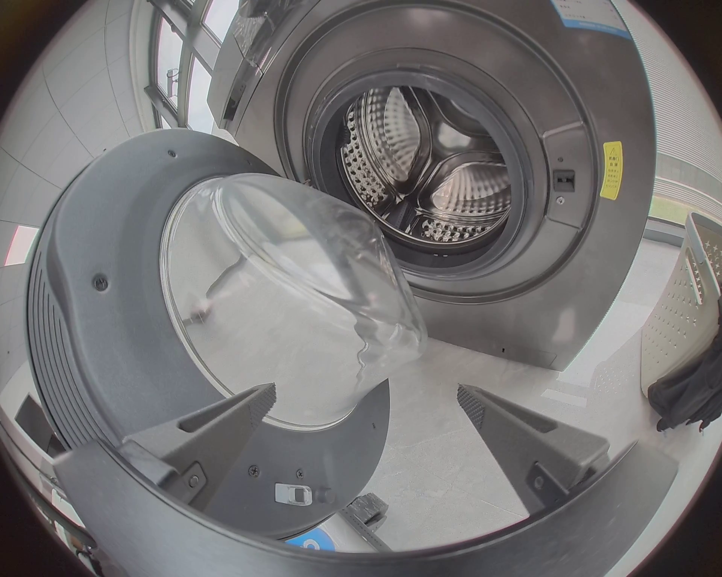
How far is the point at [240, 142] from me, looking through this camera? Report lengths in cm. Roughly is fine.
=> 30cm
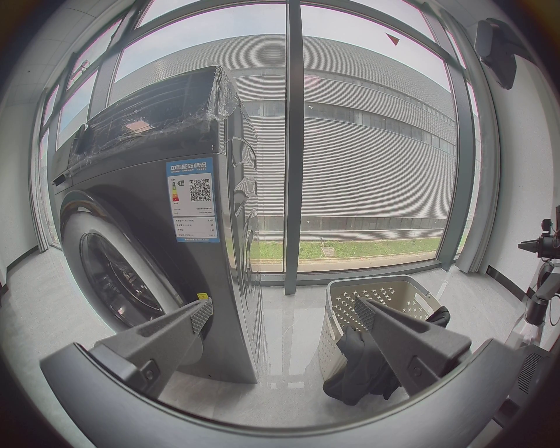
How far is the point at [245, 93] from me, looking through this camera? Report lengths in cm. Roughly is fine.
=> 64cm
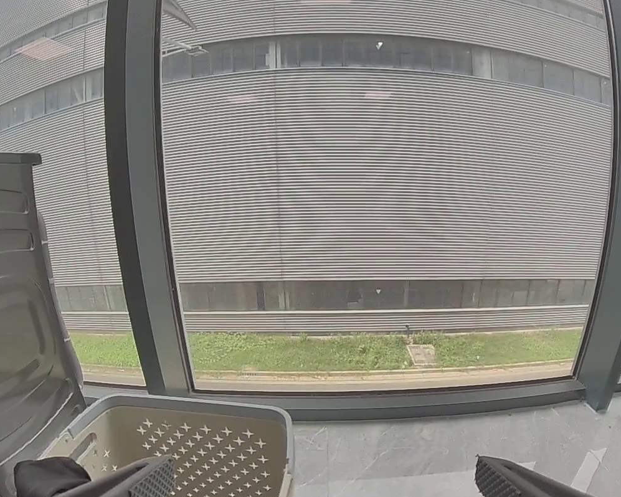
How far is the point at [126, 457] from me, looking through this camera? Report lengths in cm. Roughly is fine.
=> 50cm
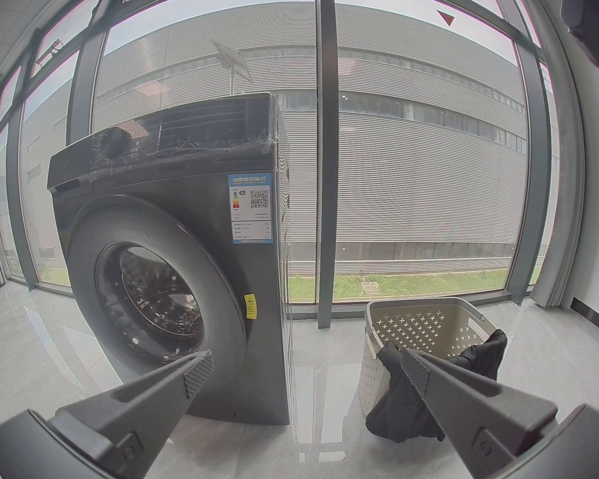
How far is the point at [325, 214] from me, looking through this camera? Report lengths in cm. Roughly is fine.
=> 81cm
